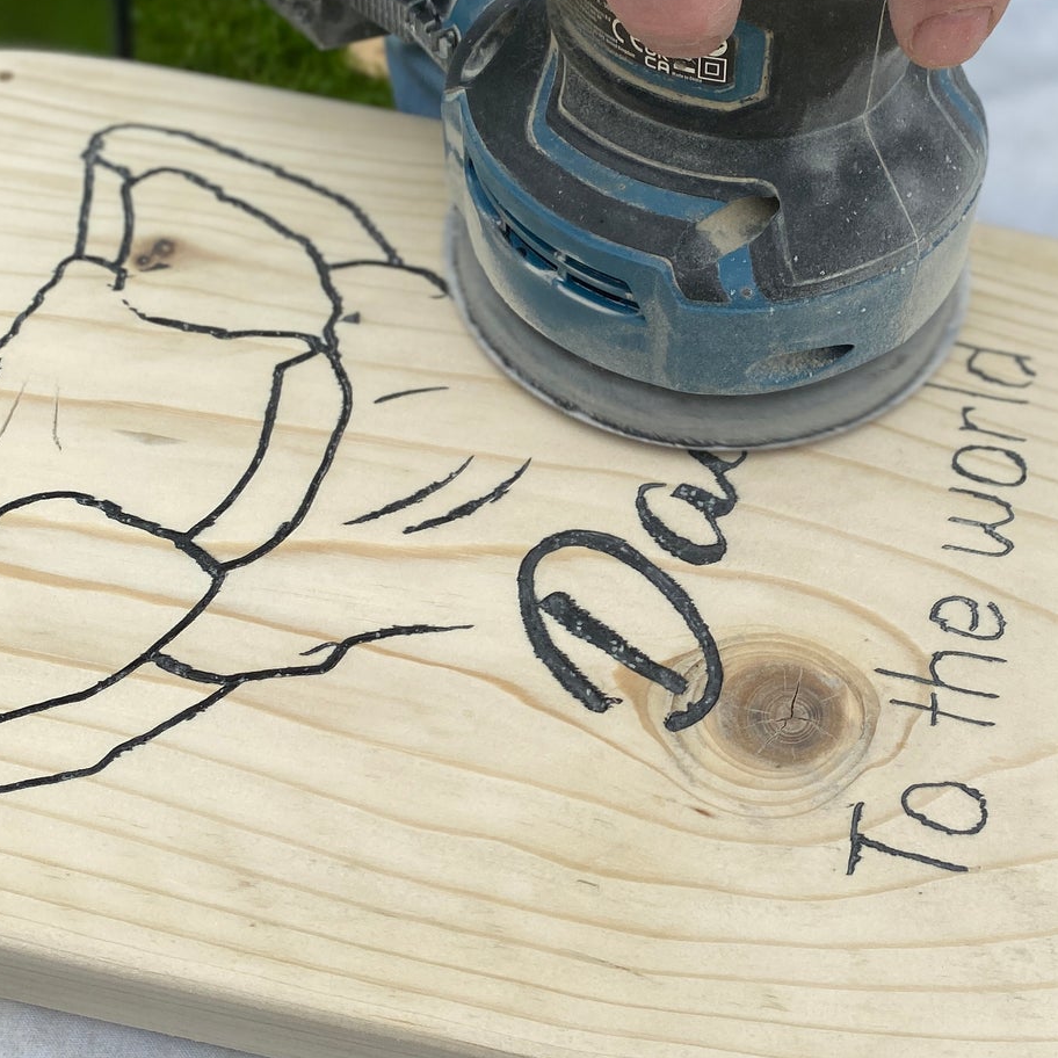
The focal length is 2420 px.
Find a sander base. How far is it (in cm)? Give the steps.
Pixel: (673, 406)
Edge pixels: (477, 339), (910, 392)
Span in pixels = √((910 − 477)² + (392 − 339)²) = 436 px
Actual span ≈ 10.8 cm
Depth = focal length × actual span / span in pixels = 2420 × 10.8 / 436 = 59.9 cm
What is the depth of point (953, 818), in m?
0.545
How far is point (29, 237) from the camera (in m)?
0.618
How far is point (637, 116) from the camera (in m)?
0.553
